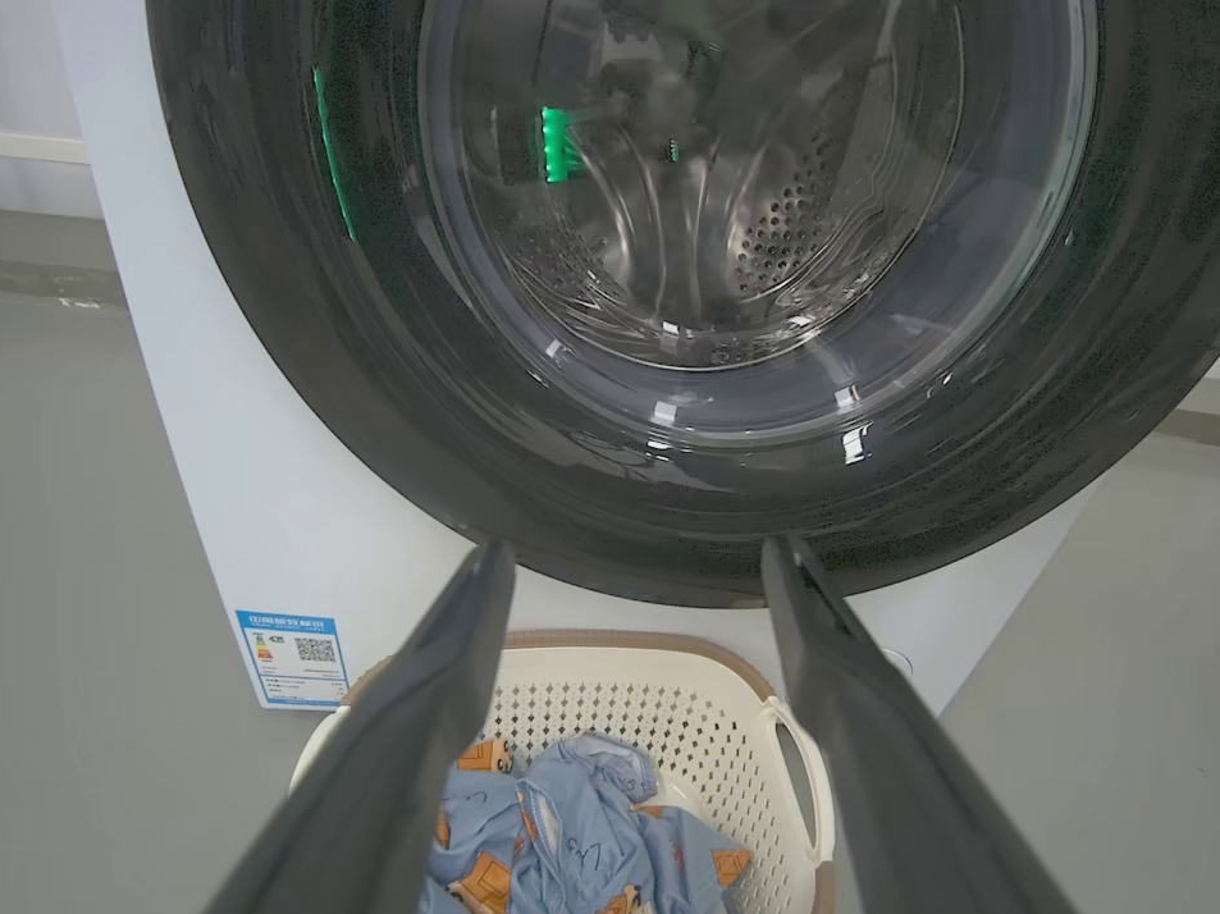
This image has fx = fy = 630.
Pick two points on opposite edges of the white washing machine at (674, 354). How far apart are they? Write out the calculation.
True span ~ 53.5 cm
Opposite edges: (144, 354), (1218, 354)
Span in the image = 1218 - 144 = 1074 px
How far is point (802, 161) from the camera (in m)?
0.33
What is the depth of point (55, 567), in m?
0.57
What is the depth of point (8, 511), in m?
0.62
